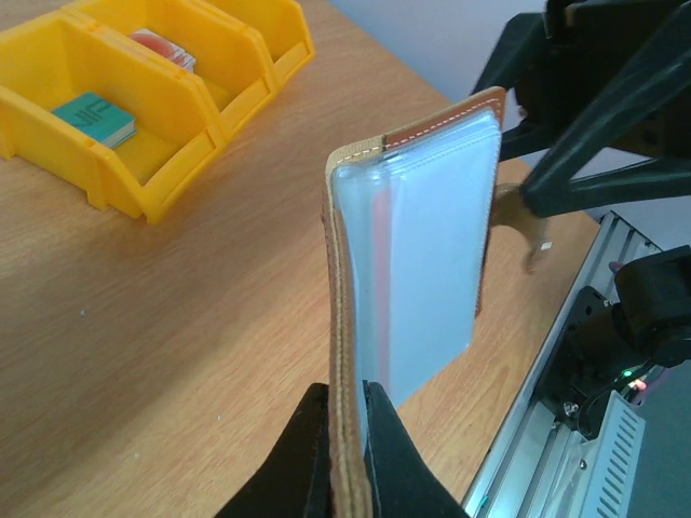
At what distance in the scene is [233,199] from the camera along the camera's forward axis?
1.398 feet

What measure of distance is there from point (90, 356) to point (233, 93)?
1.123ft

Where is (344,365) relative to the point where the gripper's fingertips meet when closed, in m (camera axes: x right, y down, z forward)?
(0.000, -0.013, -0.016)

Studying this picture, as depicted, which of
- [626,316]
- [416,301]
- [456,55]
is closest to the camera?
[416,301]

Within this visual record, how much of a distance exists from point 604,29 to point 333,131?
0.398 metres

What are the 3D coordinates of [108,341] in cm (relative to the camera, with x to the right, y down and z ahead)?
(-17.3, 6.4, 31.1)

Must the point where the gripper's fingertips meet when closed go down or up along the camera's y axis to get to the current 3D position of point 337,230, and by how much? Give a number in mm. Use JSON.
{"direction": "up", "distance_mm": 40}

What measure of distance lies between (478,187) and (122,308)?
11.65 inches

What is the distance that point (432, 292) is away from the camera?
0.142m

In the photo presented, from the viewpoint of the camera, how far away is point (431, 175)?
119 millimetres

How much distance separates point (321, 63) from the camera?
2.047 feet

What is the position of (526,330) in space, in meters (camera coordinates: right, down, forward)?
(0.204, 0.083, 0.465)

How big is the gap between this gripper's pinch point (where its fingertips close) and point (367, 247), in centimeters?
4.1

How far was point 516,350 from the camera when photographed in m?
0.444

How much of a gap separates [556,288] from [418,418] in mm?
275

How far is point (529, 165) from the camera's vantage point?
664 mm

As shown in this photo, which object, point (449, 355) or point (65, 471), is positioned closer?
point (449, 355)

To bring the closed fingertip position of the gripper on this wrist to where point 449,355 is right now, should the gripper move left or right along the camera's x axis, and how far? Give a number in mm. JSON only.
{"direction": "right", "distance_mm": 42}

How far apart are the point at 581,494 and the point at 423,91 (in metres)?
0.576

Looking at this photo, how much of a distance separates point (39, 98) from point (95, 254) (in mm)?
170

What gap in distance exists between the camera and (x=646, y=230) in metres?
0.658

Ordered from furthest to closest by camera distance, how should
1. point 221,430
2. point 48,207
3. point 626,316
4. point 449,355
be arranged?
point 626,316, point 48,207, point 221,430, point 449,355

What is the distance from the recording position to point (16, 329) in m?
0.295

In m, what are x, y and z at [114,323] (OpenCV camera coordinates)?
(-0.173, 0.051, 0.320)

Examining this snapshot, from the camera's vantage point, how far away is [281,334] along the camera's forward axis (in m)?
0.362

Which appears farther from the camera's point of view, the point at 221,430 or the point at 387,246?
the point at 221,430

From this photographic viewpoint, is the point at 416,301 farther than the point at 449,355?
No
